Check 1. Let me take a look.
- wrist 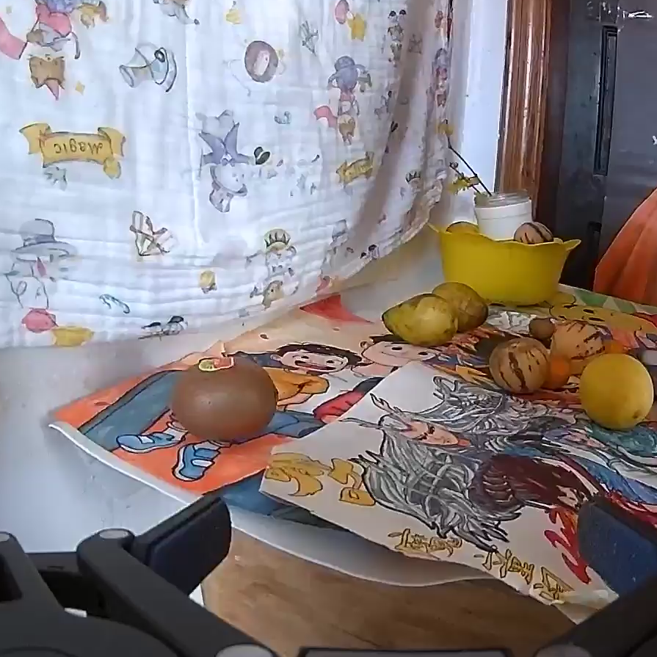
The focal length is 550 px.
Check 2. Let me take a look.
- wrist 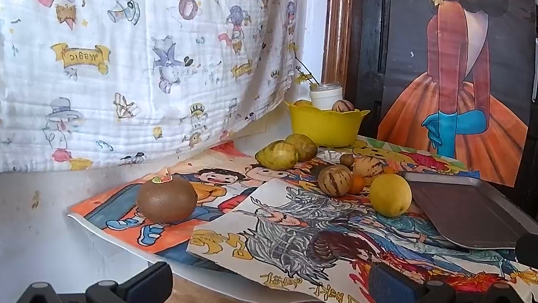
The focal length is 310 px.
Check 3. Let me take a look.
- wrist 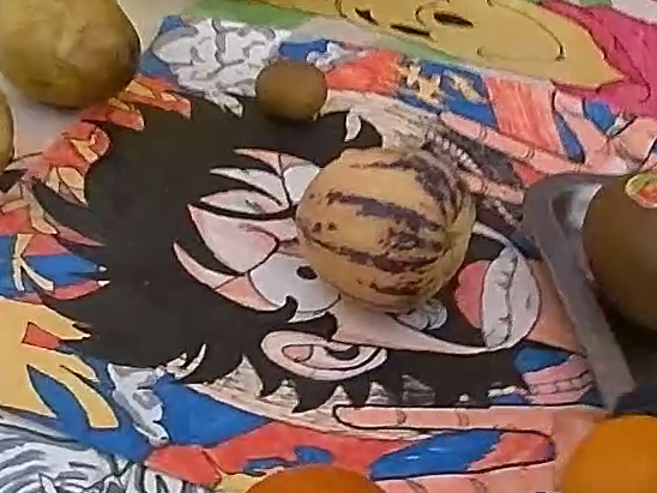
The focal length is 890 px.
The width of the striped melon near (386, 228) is 2.1 in.
